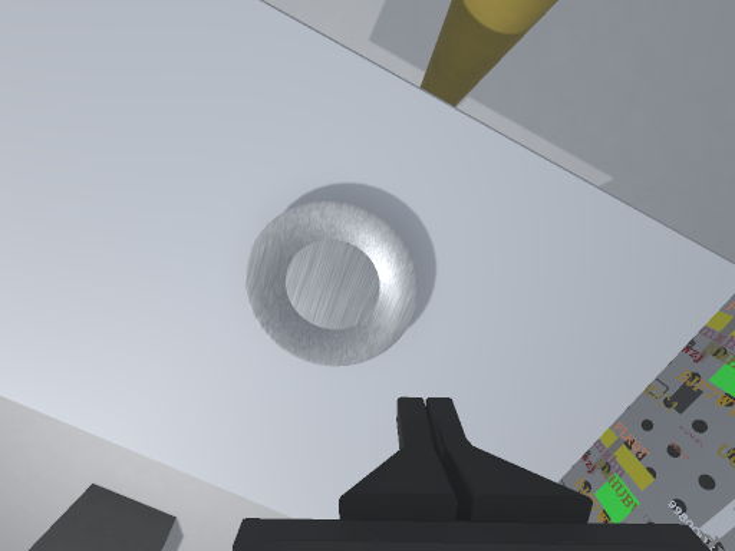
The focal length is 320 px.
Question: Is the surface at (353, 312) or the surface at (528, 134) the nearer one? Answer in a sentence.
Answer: The surface at (353, 312) is closest.

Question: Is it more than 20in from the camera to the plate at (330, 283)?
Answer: No

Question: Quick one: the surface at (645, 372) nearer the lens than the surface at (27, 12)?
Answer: No

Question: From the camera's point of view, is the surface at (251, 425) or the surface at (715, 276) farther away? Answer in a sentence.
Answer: The surface at (251, 425), it's more distant.

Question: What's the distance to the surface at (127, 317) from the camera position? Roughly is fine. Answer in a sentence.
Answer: It's roughly 14in from the lens.

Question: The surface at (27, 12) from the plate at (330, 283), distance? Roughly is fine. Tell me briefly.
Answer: ~13in

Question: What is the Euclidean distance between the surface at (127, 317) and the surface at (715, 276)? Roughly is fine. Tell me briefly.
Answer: About 23in apart.

